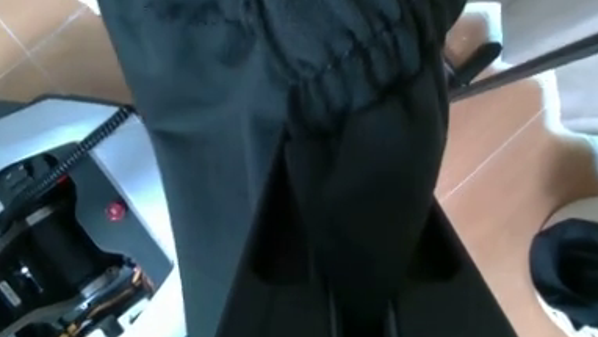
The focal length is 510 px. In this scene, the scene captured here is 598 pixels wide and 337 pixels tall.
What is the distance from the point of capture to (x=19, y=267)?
0.83 metres

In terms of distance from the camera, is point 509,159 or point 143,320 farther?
point 509,159

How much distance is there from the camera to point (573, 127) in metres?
1.12

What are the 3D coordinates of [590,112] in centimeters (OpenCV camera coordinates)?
(60.1, -11.7, 102.8)

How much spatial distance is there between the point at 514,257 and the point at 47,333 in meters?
0.97

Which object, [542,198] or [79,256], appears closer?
[79,256]

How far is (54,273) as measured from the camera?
2.806 ft

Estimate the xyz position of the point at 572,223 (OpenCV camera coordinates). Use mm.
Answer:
(468, 93, 865)

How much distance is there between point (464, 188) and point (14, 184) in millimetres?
894

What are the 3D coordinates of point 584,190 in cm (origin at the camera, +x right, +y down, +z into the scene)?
(65.7, 4.9, 115.7)

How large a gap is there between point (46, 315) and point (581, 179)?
113.0 centimetres

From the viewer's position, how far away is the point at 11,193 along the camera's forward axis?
837 millimetres

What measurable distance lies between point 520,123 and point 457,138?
0.499 feet

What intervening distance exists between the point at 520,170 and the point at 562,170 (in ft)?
0.34

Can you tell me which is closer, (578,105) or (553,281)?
(553,281)

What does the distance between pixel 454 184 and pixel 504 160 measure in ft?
0.42

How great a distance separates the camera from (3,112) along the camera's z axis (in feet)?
2.71

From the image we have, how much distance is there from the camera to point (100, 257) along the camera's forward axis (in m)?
0.88

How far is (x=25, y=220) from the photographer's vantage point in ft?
2.80

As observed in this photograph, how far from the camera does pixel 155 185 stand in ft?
2.77

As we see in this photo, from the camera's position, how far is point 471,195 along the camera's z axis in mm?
1135
